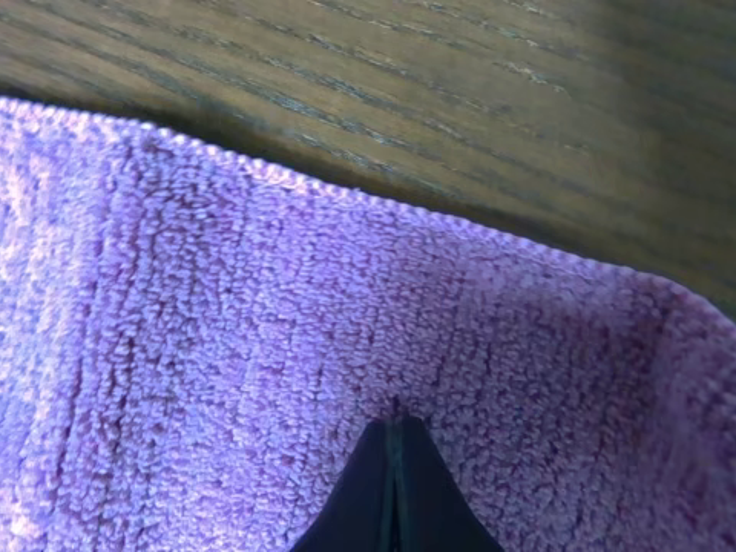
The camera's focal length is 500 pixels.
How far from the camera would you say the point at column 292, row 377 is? About 3.9 in
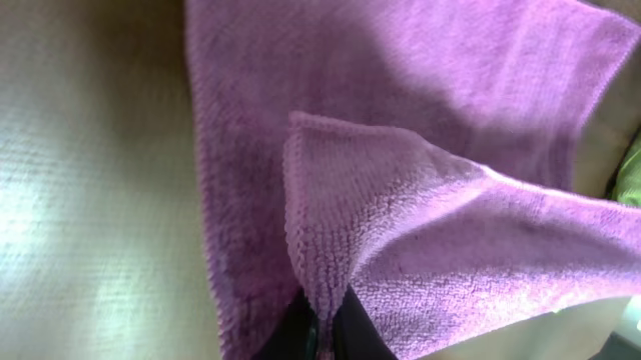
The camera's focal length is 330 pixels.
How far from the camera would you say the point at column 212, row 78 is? About 4.7 in
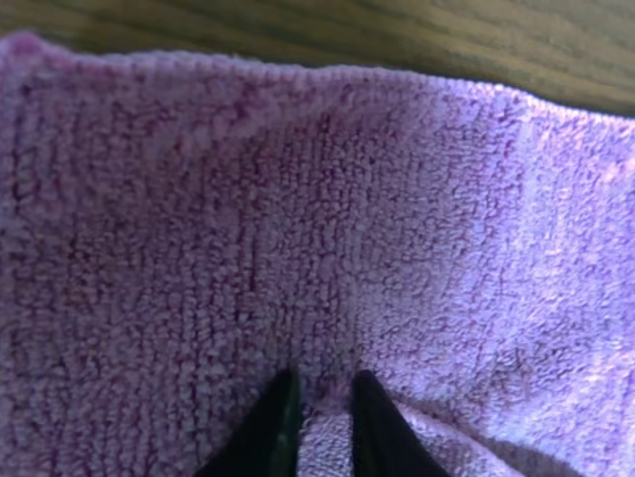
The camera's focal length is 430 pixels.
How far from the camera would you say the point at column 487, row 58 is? About 4.3 in
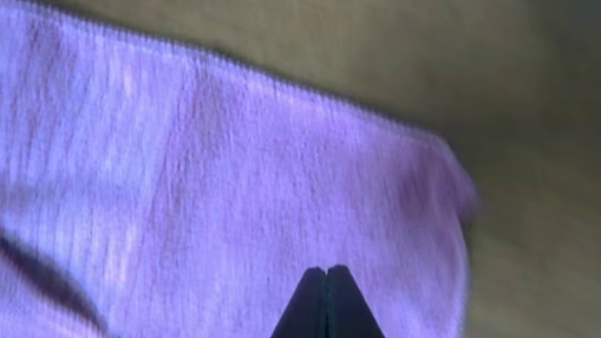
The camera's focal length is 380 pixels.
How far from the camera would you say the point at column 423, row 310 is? About 6.0 in
